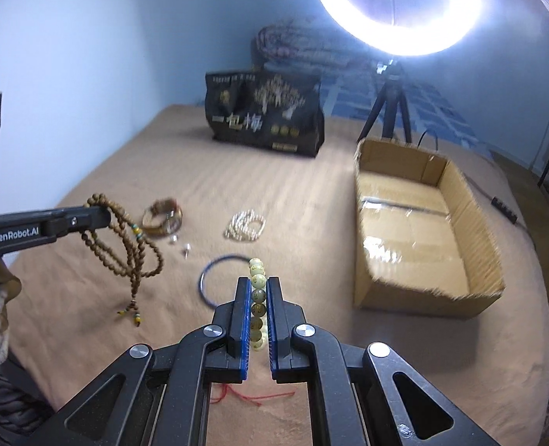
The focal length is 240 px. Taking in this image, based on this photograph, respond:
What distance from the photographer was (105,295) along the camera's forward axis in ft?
0.780

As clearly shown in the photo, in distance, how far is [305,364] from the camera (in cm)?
6.8

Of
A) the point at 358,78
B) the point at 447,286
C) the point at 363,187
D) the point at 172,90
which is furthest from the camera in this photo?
the point at 358,78

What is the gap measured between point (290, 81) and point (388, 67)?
16.9cm

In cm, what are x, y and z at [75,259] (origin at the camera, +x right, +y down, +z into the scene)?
(-30.5, 5.8, 27.3)

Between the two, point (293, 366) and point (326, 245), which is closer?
point (293, 366)

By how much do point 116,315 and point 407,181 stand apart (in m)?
0.470

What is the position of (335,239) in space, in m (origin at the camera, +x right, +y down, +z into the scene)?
(0.075, 0.020, 0.288)

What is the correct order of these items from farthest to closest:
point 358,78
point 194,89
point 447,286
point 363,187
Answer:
point 358,78 > point 194,89 > point 363,187 > point 447,286

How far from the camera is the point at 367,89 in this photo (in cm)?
80.8

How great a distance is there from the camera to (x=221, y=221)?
0.316 m

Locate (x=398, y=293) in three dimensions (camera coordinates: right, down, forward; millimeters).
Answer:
(104, 58, 175)

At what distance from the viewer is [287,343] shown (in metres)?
0.075

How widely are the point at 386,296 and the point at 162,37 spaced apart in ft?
2.638

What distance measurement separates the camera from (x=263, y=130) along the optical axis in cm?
42.1

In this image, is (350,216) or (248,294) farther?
(350,216)

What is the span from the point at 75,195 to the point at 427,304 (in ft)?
2.023

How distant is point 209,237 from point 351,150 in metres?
0.316

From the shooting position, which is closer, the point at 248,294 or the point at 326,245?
the point at 248,294

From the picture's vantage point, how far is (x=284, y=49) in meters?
0.918

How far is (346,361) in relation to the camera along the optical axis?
0.219 feet

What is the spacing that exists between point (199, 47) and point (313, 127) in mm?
629

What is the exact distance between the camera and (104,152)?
0.471m
